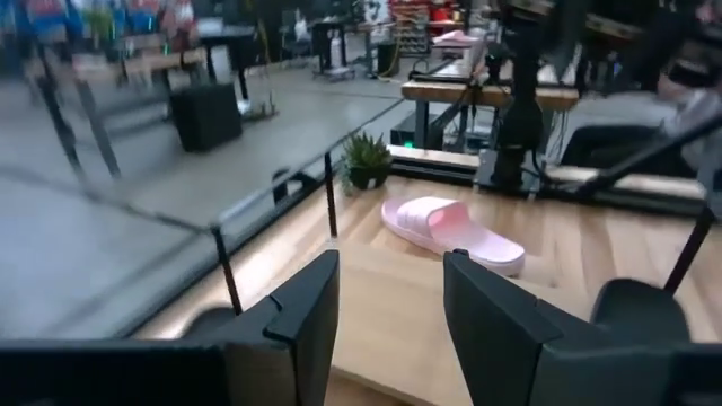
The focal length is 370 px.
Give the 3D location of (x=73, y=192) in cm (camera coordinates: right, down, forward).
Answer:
(-237.7, -11.4, 296.7)

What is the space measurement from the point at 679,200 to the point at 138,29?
432.1 centimetres

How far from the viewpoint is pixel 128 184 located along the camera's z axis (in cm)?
306.5

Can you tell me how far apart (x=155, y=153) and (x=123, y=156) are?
300 mm

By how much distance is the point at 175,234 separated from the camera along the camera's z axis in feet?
7.793

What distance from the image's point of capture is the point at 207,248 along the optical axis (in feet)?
7.248

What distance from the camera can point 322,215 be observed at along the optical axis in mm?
706

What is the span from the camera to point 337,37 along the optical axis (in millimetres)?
5752

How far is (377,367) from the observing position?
1.177 ft

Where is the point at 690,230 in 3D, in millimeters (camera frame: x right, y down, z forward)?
(561, 42, 619)

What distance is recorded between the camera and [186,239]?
2.313 metres

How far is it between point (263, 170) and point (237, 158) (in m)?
0.481

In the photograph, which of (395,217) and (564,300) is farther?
(395,217)

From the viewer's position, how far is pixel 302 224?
0.678 m

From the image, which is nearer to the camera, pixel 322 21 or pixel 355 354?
pixel 355 354

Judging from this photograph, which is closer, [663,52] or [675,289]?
[663,52]

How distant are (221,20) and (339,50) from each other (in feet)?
6.995
